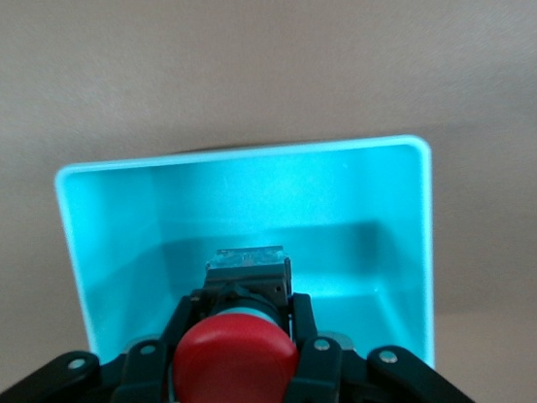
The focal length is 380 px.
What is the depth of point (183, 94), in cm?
20.9
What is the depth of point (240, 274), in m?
0.166
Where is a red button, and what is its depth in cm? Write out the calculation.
Position in the image: (234, 358)
Endpoints: (174, 358), (297, 358)
Span in pixels = 297 - 174 = 123 px
Actual span ≈ 3.9 cm
Distance from the camera = focal length · actual span / span in pixels = 380 · 3.9 / 123 = 12.0 cm
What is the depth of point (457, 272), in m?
0.214
